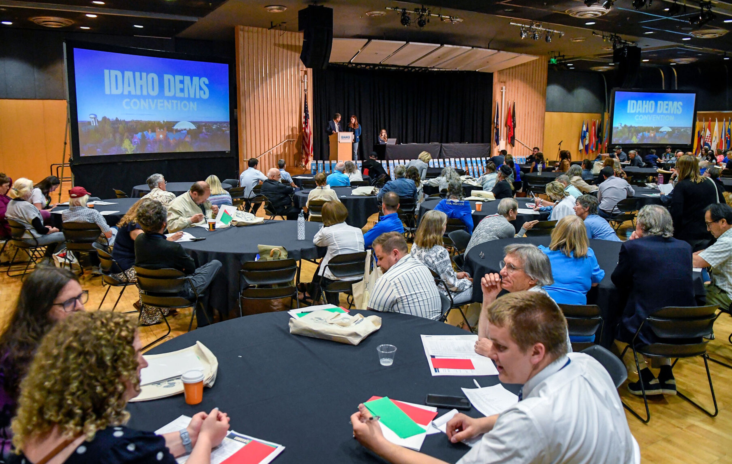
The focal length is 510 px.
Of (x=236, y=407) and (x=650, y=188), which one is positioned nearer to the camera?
(x=236, y=407)

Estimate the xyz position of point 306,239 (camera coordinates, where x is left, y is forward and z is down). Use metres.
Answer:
(0.60, 5.10, 0.07)

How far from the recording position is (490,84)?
63.7 feet

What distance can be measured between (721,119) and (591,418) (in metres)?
25.3

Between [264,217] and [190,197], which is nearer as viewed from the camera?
[190,197]

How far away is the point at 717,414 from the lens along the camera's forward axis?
343cm

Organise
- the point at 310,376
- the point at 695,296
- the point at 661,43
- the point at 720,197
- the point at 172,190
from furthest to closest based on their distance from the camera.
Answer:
the point at 661,43 → the point at 172,190 → the point at 720,197 → the point at 695,296 → the point at 310,376

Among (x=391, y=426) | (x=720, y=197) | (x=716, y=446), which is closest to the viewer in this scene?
(x=391, y=426)

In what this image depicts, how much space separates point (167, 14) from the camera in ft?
36.7

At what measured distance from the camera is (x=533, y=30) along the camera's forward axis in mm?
13492

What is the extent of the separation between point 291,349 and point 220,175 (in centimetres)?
1171

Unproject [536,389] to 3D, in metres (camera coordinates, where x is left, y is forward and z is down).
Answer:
(-0.47, 1.41, 0.44)

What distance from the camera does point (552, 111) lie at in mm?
22250

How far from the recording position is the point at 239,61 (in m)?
12.8

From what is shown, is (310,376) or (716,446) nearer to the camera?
(310,376)

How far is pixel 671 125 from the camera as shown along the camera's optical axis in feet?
61.7

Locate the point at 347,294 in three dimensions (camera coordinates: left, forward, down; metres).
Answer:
(0.20, 5.61, 0.70)

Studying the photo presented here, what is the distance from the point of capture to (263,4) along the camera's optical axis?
35.3 ft

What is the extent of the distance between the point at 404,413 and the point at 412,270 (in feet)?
4.12

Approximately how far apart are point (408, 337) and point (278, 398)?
818mm

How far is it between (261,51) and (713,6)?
10.4 metres

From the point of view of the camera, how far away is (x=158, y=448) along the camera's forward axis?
135 cm

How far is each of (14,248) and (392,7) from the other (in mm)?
8785
